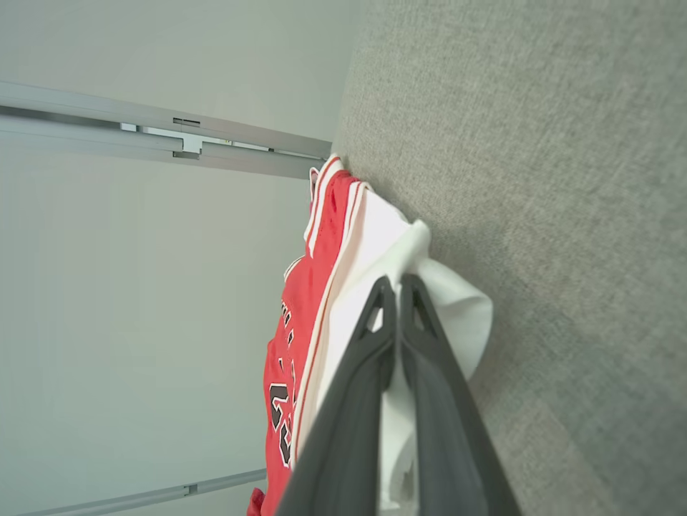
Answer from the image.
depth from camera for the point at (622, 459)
Approx. 7.3 cm
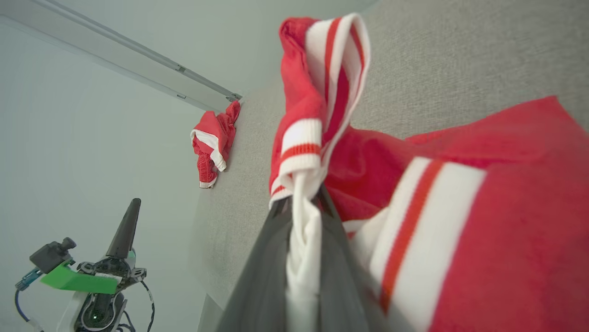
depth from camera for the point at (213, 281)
Approx. 43.9 cm
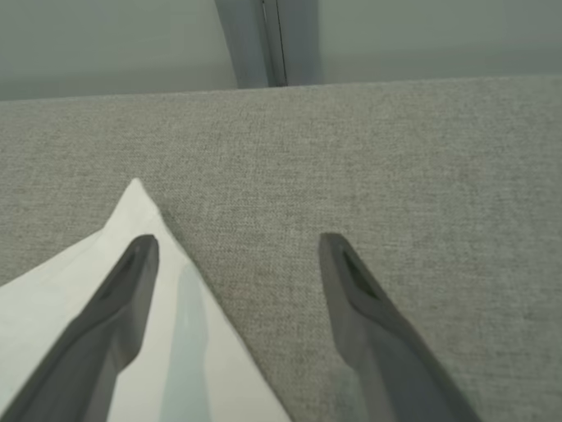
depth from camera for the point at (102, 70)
Approx. 48.0 cm
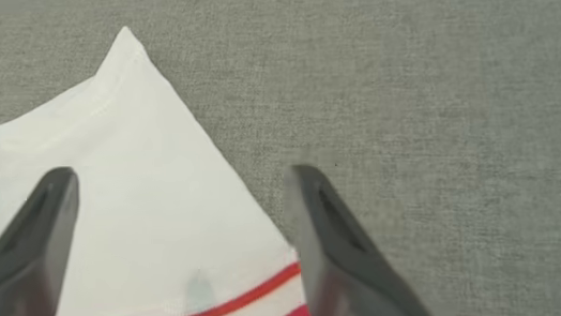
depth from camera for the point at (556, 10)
Approx. 21.1 cm
